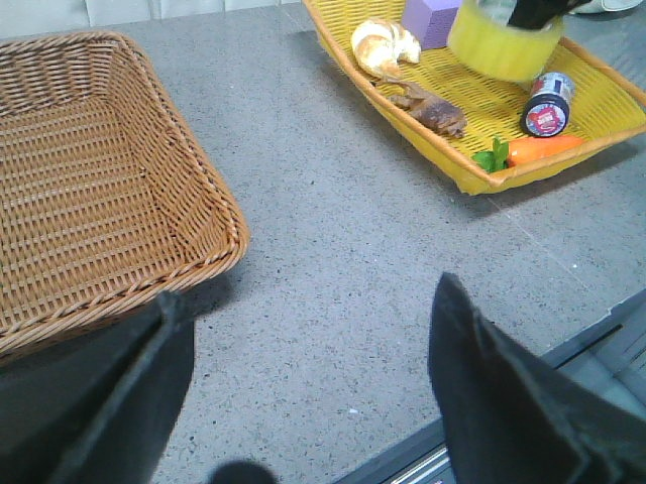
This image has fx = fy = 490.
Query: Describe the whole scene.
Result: A woven brown basket and a yellow container sit on a speckled grey surface. The yellow container holds several items, including an orange carrot-like item and a purple box, and a yellow object is above it. Dark, blurred gripper parts show near the bottom of the view.
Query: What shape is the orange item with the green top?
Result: It is long and tapered, like a carrot.
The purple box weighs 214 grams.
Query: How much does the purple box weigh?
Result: The purple box weighs 214 grams.
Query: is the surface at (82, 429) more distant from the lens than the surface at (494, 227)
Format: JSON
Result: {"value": false}
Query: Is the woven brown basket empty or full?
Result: The part of the woven brown basket that can be seen is empty.
